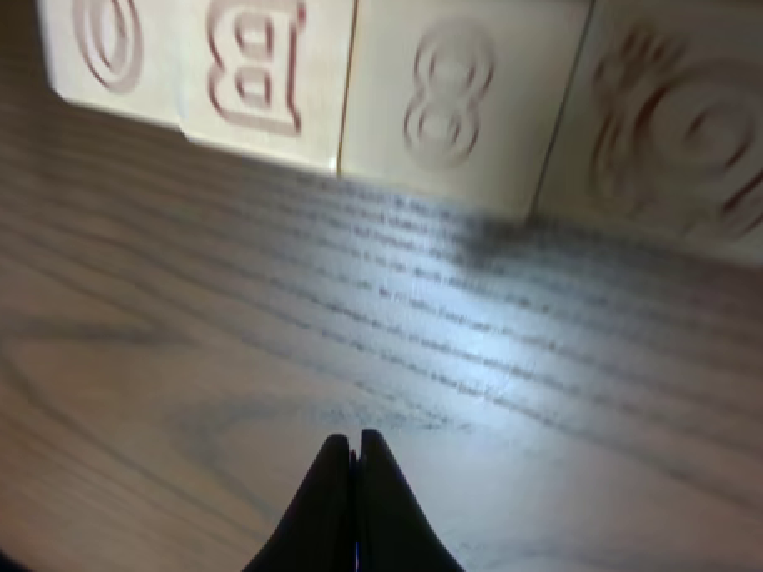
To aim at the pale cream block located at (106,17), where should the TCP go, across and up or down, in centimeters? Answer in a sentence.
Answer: For a straight-on approach to the pale cream block located at (106,17), shift the end effector 4.0 centimetres to the left and 7.4 centimetres up.
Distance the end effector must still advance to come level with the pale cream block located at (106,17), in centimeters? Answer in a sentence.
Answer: Only counting the approach direction, the pale cream block located at (106,17) is forward of the fingertip plane by 2.9 centimetres.
